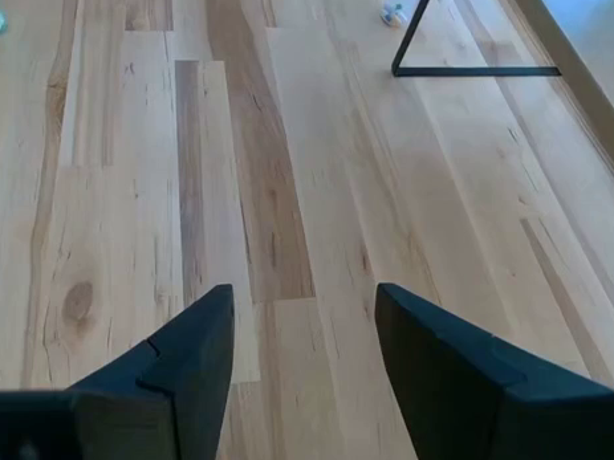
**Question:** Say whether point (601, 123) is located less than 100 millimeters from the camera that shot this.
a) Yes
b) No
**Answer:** b

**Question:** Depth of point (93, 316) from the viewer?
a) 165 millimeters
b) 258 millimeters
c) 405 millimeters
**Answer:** b

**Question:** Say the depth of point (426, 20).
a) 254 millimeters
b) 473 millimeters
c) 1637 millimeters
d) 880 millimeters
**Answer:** b

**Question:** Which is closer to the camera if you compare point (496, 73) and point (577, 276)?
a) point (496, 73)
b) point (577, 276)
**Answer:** b

